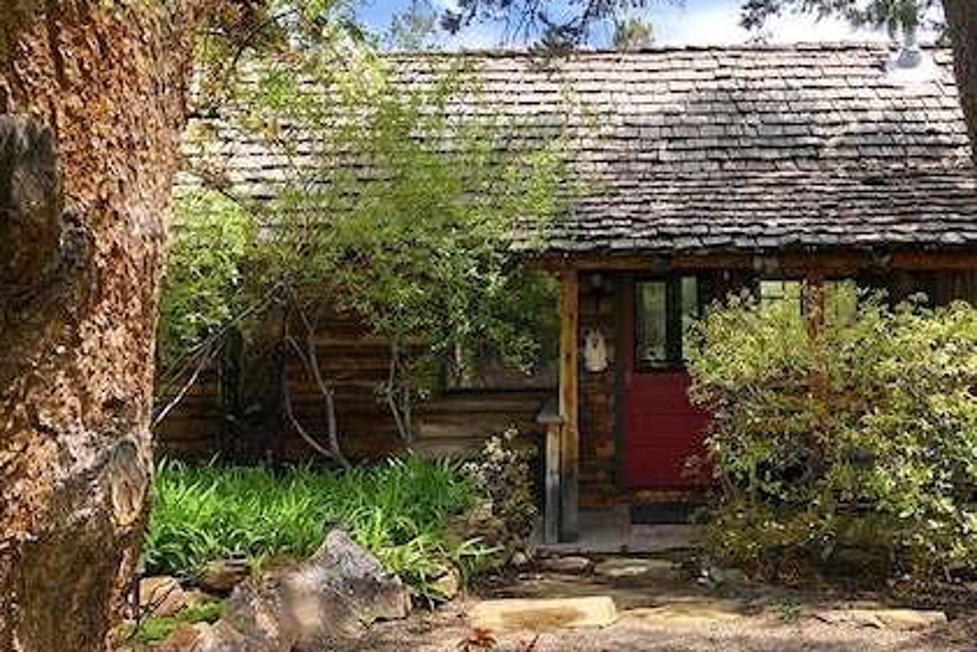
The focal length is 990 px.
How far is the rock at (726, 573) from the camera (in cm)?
704.5
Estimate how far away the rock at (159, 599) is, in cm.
576.2
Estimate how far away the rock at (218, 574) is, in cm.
605.9
